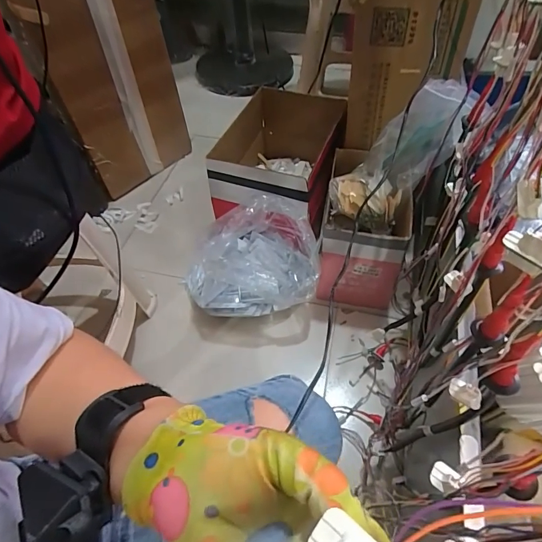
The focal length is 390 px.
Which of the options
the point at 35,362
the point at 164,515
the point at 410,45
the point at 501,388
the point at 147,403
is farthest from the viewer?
the point at 410,45

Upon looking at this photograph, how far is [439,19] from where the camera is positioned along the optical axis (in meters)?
0.687

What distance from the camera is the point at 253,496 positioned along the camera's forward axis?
194 mm

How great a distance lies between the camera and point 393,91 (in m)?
0.811

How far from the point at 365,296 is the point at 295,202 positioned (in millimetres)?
272

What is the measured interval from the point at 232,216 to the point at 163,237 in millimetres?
329

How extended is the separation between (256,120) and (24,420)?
105.1cm

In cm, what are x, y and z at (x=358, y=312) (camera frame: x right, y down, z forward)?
(21.3, 9.8, 93.1)

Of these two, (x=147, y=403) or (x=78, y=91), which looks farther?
(x=78, y=91)

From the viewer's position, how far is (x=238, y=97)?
160.0 centimetres

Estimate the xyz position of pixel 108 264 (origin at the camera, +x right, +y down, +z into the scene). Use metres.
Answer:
(-0.316, -0.014, 0.765)

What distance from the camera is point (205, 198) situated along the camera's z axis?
3.760 ft

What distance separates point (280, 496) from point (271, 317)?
0.719m

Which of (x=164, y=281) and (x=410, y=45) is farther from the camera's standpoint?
(x=164, y=281)

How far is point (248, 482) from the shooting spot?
194mm

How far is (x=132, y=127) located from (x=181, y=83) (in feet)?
2.360

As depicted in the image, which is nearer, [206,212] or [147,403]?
[147,403]

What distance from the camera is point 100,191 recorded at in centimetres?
115.0

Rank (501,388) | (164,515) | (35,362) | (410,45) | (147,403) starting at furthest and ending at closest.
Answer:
(410,45), (501,388), (35,362), (147,403), (164,515)

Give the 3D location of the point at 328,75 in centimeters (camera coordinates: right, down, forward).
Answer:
(27.5, -94.3, 179.4)

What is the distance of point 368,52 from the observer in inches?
30.72

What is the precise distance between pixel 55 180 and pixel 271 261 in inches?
20.09

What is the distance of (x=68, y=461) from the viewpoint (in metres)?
0.247
